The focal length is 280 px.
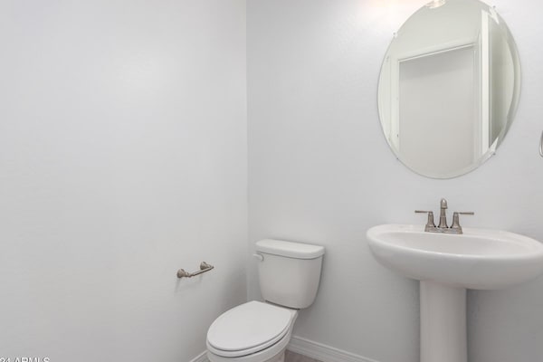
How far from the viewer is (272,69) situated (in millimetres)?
1869

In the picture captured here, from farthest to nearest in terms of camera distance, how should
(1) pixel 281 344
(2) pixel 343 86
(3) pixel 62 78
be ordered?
(2) pixel 343 86 > (1) pixel 281 344 > (3) pixel 62 78

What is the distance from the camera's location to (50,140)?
1.03 meters

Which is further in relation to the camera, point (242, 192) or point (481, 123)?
point (242, 192)

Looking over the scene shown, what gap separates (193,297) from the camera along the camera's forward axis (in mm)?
1574

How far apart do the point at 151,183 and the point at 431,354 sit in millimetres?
1491

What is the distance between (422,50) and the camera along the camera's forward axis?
1.42m

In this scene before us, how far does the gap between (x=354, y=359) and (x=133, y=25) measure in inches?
80.6

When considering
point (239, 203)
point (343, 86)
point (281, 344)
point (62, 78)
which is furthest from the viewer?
point (239, 203)

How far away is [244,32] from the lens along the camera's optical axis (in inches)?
77.8

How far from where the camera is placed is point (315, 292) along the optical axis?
165cm

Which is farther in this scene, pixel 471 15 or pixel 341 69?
pixel 341 69

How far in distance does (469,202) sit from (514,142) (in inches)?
12.4

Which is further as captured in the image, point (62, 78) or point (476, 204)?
point (476, 204)

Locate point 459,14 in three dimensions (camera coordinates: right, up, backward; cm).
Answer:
(88, 78, -133)

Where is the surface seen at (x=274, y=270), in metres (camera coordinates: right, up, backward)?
(0.02, -0.52, -1.65)

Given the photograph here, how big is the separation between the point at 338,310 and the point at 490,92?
1364 millimetres

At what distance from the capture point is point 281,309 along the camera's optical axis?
1.46 m

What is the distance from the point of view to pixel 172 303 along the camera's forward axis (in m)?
1.46

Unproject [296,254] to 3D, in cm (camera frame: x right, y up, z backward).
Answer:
(14, -41, -157)

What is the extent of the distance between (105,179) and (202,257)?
0.70 m

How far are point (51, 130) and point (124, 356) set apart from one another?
99 cm

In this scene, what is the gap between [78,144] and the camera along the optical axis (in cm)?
110
